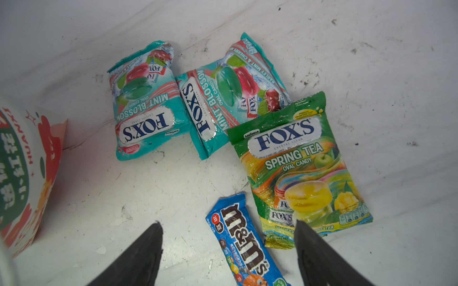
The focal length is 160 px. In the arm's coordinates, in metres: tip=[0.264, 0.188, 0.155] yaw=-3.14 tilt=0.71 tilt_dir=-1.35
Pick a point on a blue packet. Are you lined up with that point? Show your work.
Blue packet: at (255, 270)
Spot straight below the gripper: (241, 199)
Offset right in the image ≈ 0.015 m
Offset up in the image ≈ -0.074 m
Image right, in the arm's axes = (cos(yaw), sin(yaw)) = (cos(-3.14), sin(-3.14)) = (-1.000, -0.002)
Image up, in the arm's axes = (-sin(yaw), cos(yaw)) = (0.002, -1.000)
Move = offset right × image right + offset up × image up = 0.015 × (-1.000, -0.002) + (-0.074) × (0.002, -1.000) = (-0.015, 0.074) m
Goal = tip + move = (0.264, 0.188) + (-0.015, 0.074) = (0.249, 0.262) m
Distance to move = √((-0.015)² + 0.074²) = 0.076 m
Lined up (within 0.02 m)? 0.076 ≥ 0.02, so no
